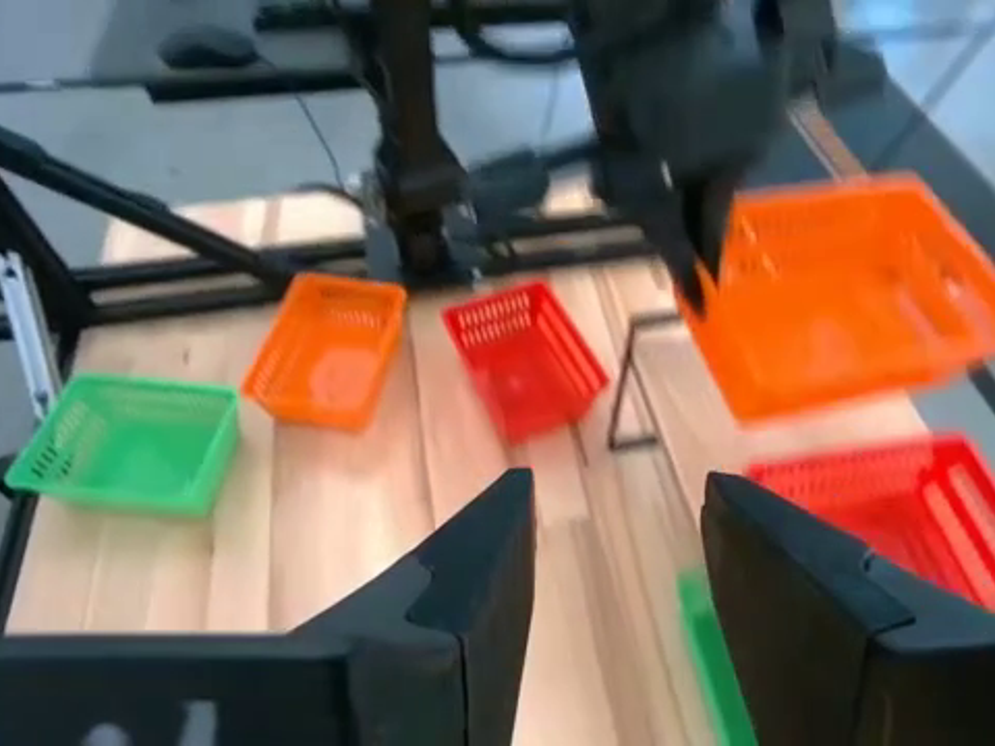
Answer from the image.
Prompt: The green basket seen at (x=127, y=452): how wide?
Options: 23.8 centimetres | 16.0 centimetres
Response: 16.0 centimetres

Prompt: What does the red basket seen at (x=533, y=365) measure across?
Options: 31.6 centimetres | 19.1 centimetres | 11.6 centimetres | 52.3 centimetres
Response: 11.6 centimetres

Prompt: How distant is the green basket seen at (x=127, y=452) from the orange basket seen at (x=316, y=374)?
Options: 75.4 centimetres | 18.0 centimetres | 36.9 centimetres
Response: 18.0 centimetres

